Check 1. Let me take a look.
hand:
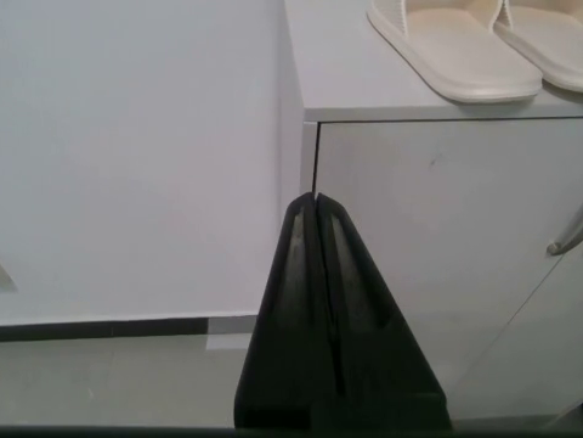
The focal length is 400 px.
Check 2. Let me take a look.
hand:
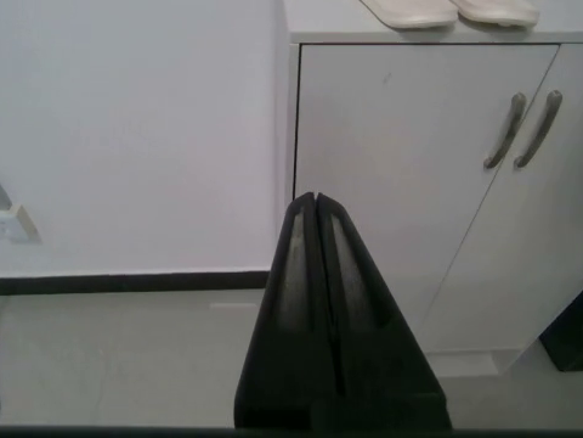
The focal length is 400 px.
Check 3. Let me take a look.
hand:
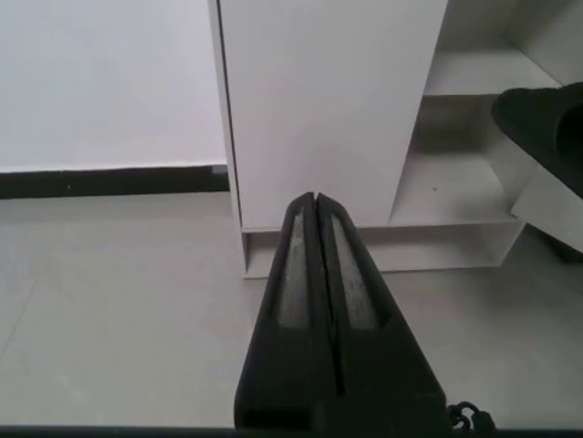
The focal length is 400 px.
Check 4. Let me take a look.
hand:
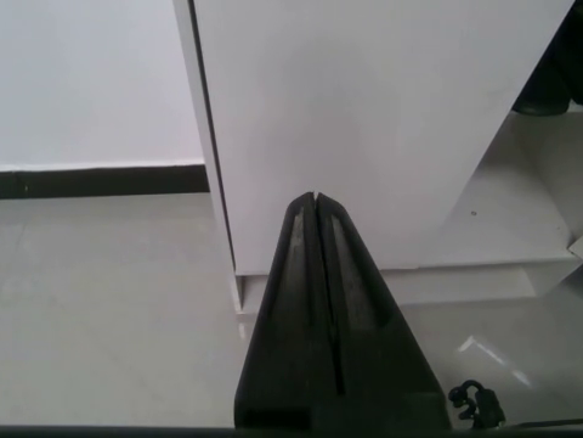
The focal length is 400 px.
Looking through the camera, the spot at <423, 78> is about twenty-six centimetres away.
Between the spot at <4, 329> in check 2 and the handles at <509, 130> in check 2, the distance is ninety-six centimetres.
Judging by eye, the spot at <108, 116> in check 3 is sixty-seven centimetres from the camera.
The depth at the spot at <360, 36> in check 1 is twenty-seven centimetres.
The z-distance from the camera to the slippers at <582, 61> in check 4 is thirty-eight centimetres.
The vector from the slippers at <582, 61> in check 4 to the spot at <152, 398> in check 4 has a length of fifty-nine centimetres.
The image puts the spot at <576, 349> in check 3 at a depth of sixty centimetres.
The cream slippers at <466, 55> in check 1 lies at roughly twenty-three centimetres from the camera.
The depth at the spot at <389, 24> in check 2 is thirty-one centimetres.
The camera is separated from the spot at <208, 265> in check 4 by fifty-nine centimetres.
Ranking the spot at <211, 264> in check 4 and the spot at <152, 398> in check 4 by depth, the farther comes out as the spot at <211, 264> in check 4.
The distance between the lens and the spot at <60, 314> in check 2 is eighty-three centimetres.
